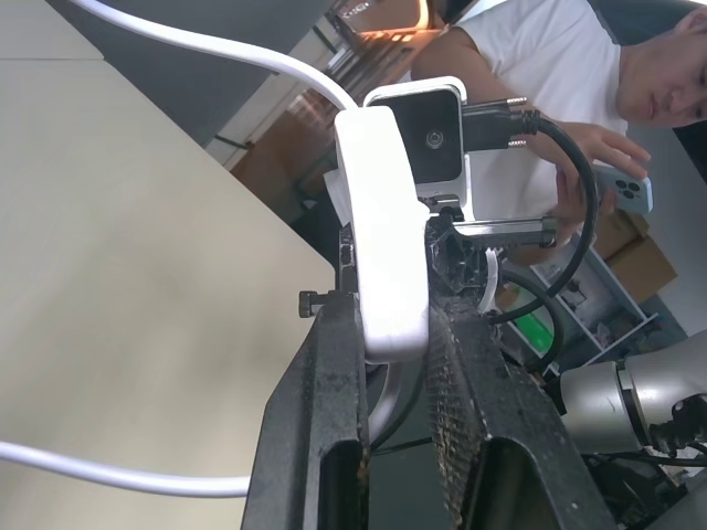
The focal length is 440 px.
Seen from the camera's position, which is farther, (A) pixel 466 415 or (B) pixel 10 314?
(B) pixel 10 314

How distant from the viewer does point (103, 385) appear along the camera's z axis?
11.28 inches

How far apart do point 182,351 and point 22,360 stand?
12.0 cm

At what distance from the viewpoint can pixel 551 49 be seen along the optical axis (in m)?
0.81

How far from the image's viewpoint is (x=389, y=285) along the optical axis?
0.09 meters

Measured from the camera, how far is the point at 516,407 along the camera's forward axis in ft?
0.21

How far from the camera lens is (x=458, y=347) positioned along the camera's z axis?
0.07 metres

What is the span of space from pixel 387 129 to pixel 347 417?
2.63 inches

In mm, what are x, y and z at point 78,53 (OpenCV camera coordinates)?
(-350, -273, 548)

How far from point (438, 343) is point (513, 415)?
0.02 m

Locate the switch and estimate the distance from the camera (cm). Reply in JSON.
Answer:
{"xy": [381, 231], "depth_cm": 8.9}

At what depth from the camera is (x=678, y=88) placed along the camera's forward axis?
2.471 ft

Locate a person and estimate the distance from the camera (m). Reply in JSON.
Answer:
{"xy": [554, 99], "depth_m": 0.808}

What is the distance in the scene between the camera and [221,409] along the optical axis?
0.35 m

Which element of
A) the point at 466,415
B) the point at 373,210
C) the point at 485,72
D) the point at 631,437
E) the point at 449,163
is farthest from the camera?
the point at 485,72

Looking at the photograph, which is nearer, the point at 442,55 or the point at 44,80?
the point at 44,80

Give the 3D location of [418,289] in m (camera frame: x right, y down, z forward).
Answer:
(0.013, 0.005, 0.088)

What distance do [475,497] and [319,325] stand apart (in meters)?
0.04

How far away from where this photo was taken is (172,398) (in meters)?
0.32
